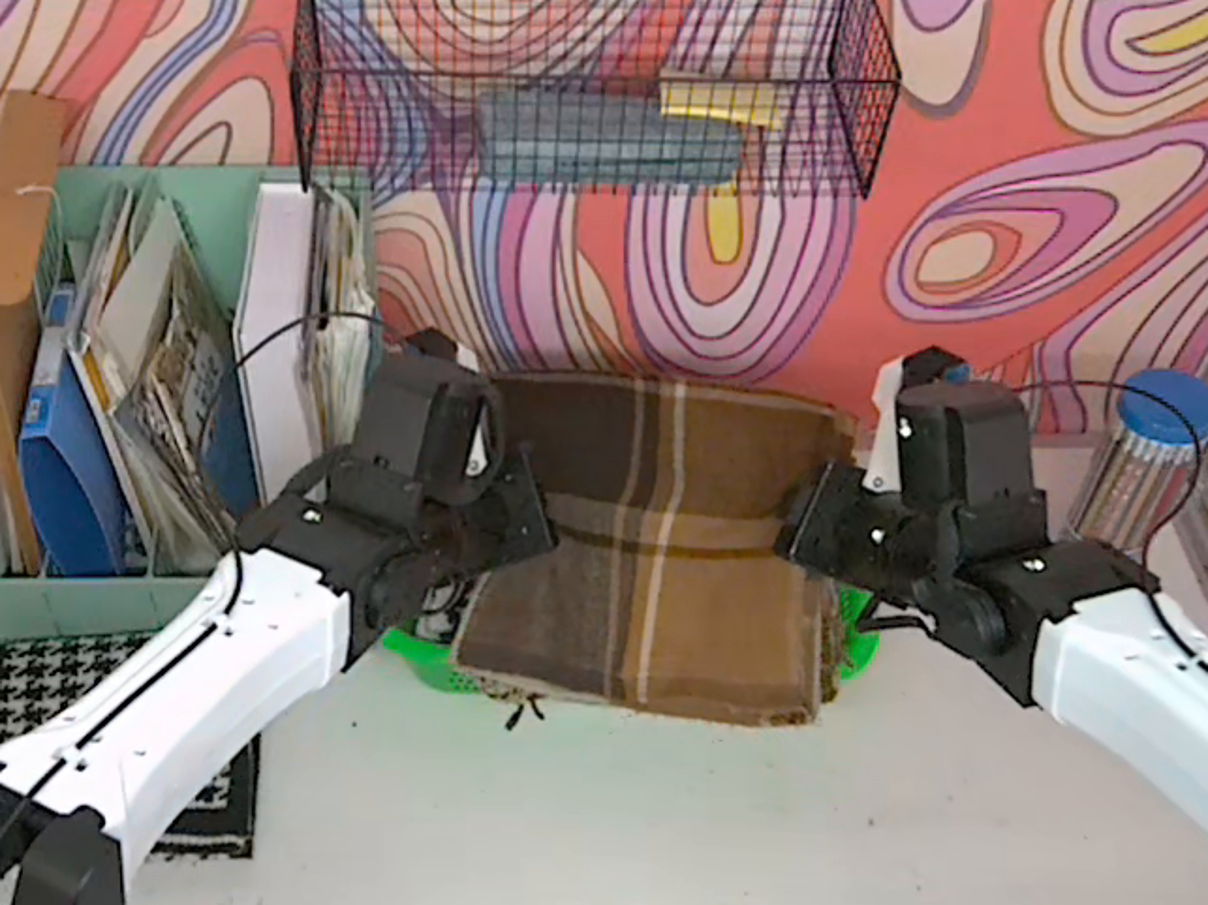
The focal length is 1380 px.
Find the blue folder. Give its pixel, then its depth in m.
(79, 515), 0.980 m
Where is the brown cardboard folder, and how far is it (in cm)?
(0, 314), 84.7 cm
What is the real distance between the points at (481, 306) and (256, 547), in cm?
57.2
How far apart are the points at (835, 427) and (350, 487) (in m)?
0.363
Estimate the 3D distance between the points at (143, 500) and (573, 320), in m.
0.392
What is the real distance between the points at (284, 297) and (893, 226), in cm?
49.9
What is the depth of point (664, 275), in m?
1.142
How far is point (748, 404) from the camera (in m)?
0.906
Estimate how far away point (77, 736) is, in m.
0.535
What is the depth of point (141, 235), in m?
1.012
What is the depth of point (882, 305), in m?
1.164
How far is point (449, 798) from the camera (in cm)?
100.3
